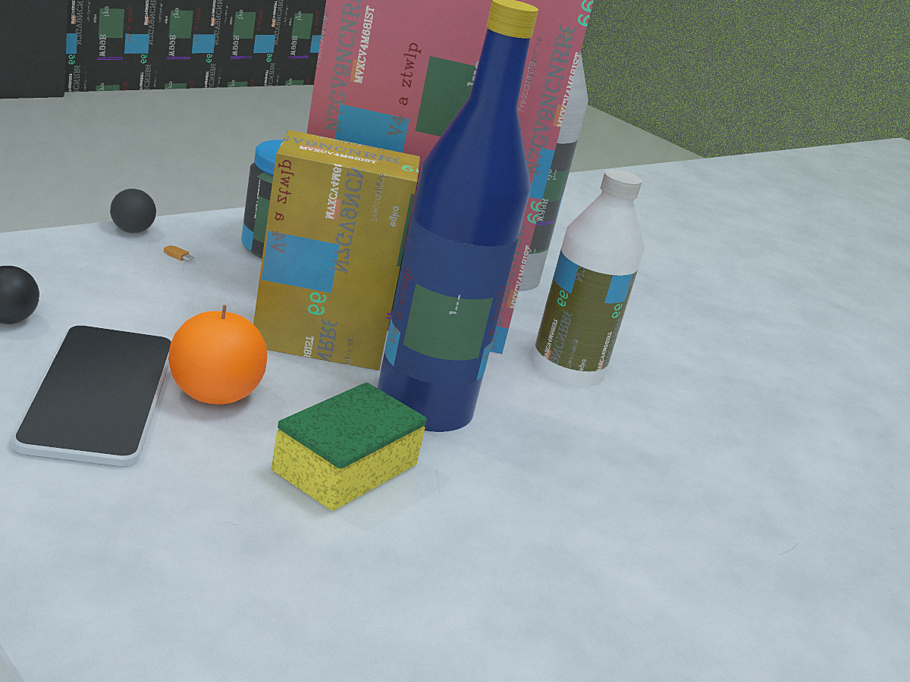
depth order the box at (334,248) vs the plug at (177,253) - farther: The plug
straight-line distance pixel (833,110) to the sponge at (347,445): 3615 mm
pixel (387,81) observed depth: 819 mm
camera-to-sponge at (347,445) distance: 682 mm
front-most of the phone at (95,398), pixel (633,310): The phone at (95,398)
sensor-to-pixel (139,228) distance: 967 mm
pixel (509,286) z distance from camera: 891 mm
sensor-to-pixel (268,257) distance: 808 mm
